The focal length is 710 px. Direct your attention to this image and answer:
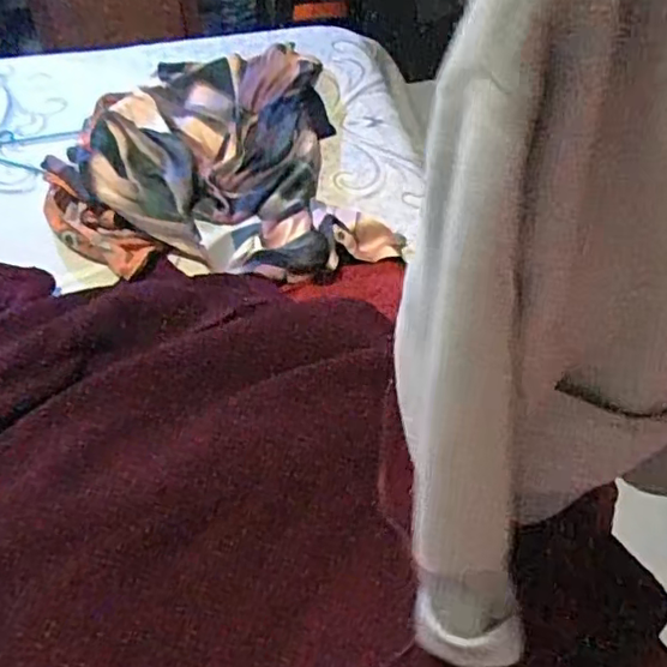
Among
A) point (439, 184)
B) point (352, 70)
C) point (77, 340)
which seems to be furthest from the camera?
point (352, 70)

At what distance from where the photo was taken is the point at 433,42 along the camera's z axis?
76.58 inches

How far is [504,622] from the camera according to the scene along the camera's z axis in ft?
1.584

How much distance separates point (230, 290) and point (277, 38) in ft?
2.063

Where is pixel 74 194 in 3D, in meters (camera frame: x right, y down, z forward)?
(-0.354, -0.190, 0.969)

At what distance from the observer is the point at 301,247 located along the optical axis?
2.774 ft

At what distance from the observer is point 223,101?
109.7 centimetres

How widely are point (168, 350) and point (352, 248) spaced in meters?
0.295

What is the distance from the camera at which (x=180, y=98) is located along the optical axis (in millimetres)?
1083

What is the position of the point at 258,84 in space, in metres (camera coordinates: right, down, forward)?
(-0.122, -0.404, 1.147)

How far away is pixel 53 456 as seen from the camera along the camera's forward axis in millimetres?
675

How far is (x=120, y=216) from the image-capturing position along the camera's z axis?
92.9cm

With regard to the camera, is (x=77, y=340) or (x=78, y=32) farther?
(x=78, y=32)

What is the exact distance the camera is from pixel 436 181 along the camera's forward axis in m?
0.277

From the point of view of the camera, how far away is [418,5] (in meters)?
1.819

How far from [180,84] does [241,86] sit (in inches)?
3.75

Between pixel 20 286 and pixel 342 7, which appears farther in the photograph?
pixel 342 7

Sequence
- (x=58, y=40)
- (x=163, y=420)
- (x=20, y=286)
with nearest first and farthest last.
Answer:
(x=163, y=420)
(x=20, y=286)
(x=58, y=40)

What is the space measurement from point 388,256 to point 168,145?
35.7 cm

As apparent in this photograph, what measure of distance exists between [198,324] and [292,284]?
0.133 m

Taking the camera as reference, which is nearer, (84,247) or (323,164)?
(84,247)

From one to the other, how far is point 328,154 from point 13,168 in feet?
1.523

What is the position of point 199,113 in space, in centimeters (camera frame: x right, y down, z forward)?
(-20.2, -33.3, 107.0)
